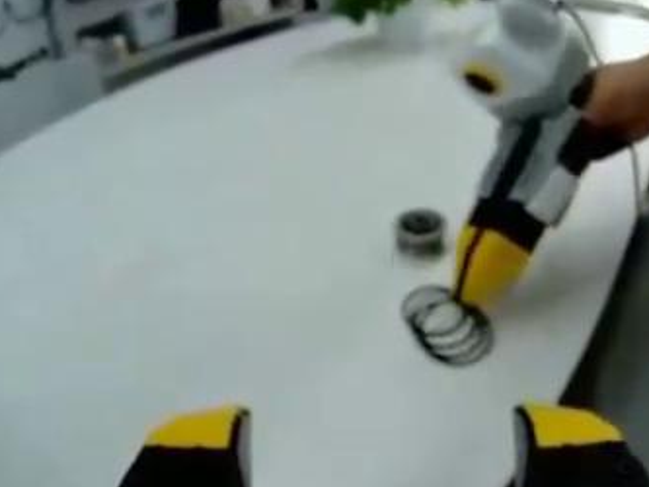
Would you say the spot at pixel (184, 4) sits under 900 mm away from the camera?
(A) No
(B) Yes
(A)
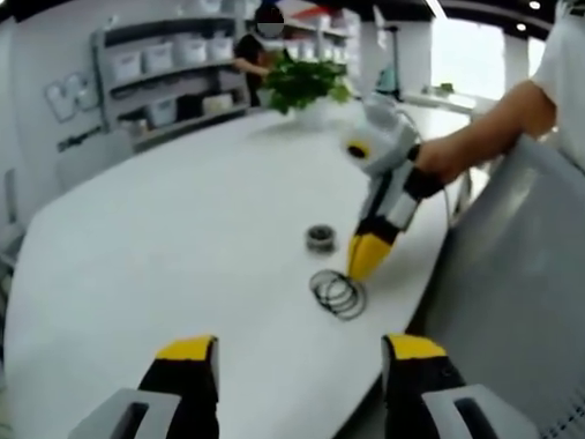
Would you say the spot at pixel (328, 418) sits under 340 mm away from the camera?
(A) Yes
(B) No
(A)
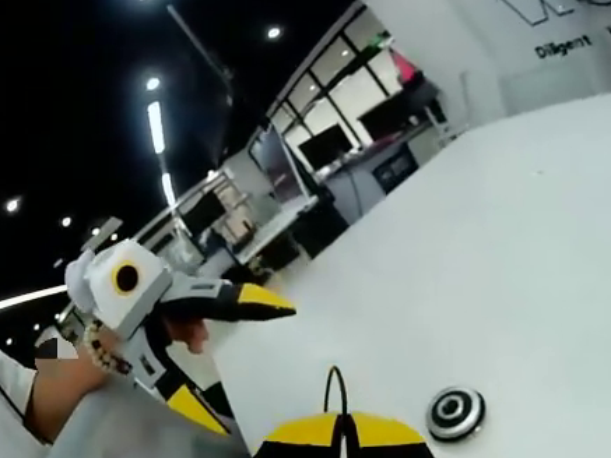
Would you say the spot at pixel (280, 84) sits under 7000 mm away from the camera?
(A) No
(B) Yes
(B)
